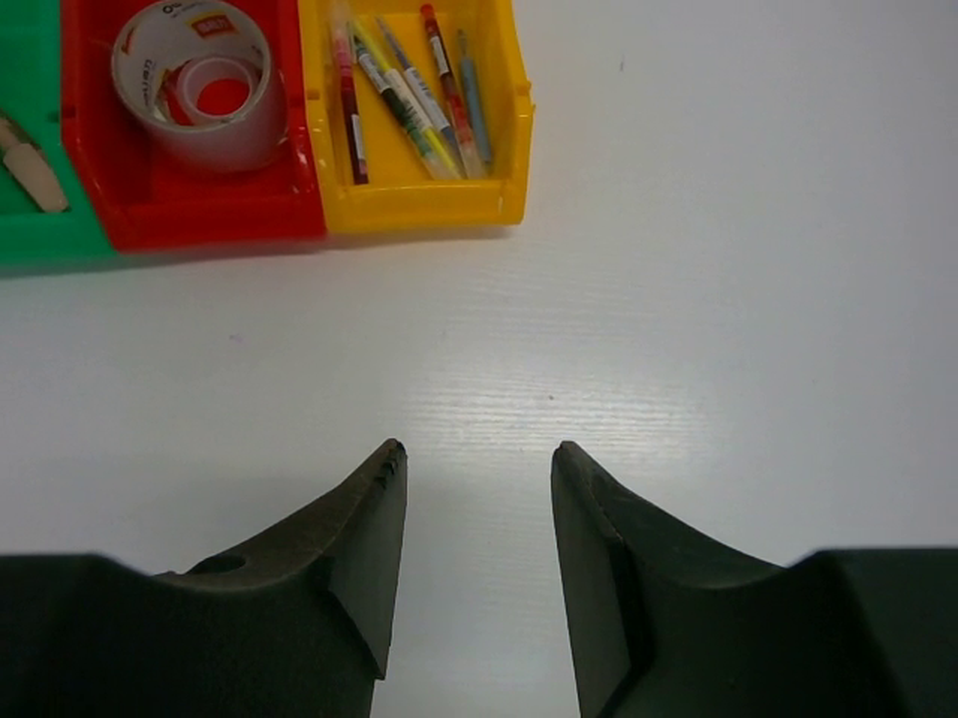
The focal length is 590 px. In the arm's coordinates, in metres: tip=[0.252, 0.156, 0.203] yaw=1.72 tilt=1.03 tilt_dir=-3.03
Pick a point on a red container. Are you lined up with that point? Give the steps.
Red container: pixel (154, 205)
Where the gripper would land, going straight down: (456, 467)
Error right in the picture ≈ -0.166 m
Error up in the picture ≈ 0.140 m
Picture right, in the arm's axes = (cos(yaw), sin(yaw)) = (cos(1.72), sin(1.72)) = (-0.149, 0.989)
Picture up, in the arm's axes = (-sin(yaw), cos(yaw)) = (-0.989, -0.149)
Move = error right × picture right + error up × picture up = -0.166 × (-0.149, 0.989) + 0.140 × (-0.989, -0.149) = (-0.114, -0.185) m
New position = tip + move = (0.252, 0.156) + (-0.114, -0.185) = (0.138, -0.029) m
Distance to move = √((-0.114)² + (-0.185)²) = 0.217 m
Lined up (within 0.02 m)? 0.217 ≥ 0.02, so no
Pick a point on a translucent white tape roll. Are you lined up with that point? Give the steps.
Translucent white tape roll: pixel (174, 48)
Where the gripper would land, going straight down: (456, 467)
Error right in the picture ≈ -0.168 m
Error up in the picture ≈ 0.243 m
Picture right, in the arm's axes = (cos(yaw), sin(yaw)) = (cos(1.72), sin(1.72)) = (-0.149, 0.989)
Picture up, in the arm's axes = (-sin(yaw), cos(yaw)) = (-0.989, -0.149)
Move = error right × picture right + error up × picture up = -0.168 × (-0.149, 0.989) + 0.243 × (-0.989, -0.149) = (-0.215, -0.202) m
New position = tip + move = (0.252, 0.156) + (-0.215, -0.202) = (0.037, -0.046) m
Distance to move = √((-0.215)² + (-0.202)²) = 0.295 m
Lined up (within 0.02 m)? 0.295 ≥ 0.02, so no
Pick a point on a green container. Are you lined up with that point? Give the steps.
Green container: pixel (35, 235)
Where the gripper would land, going straight down: (456, 467)
Error right in the picture ≈ -0.231 m
Error up in the picture ≈ 0.125 m
Picture right, in the arm's axes = (cos(yaw), sin(yaw)) = (cos(1.72), sin(1.72)) = (-0.149, 0.989)
Picture up, in the arm's axes = (-sin(yaw), cos(yaw)) = (-0.989, -0.149)
Move = error right × picture right + error up × picture up = -0.231 × (-0.149, 0.989) + 0.125 × (-0.989, -0.149) = (-0.089, -0.247) m
New position = tip + move = (0.252, 0.156) + (-0.089, -0.247) = (0.163, -0.091) m
Distance to move = √((-0.089)² + (-0.247)²) = 0.263 m
Lined up (within 0.02 m)? 0.263 ≥ 0.02, so no
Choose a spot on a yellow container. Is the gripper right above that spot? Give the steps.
Yellow container: pixel (400, 198)
Where the gripper would land, going straight down: (456, 467)
Error right in the picture ≈ -0.034 m
Error up in the picture ≈ 0.151 m
Picture right, in the arm's axes = (cos(yaw), sin(yaw)) = (cos(1.72), sin(1.72)) = (-0.149, 0.989)
Picture up, in the arm's axes = (-sin(yaw), cos(yaw)) = (-0.989, -0.149)
Move = error right × picture right + error up × picture up = -0.034 × (-0.149, 0.989) + 0.151 × (-0.989, -0.149) = (-0.144, -0.056) m
New position = tip + move = (0.252, 0.156) + (-0.144, -0.056) = (0.108, 0.100) m
Distance to move = √((-0.144)² + (-0.056)²) = 0.155 m
Lined up (within 0.02 m)? 0.155 ≥ 0.02, so no
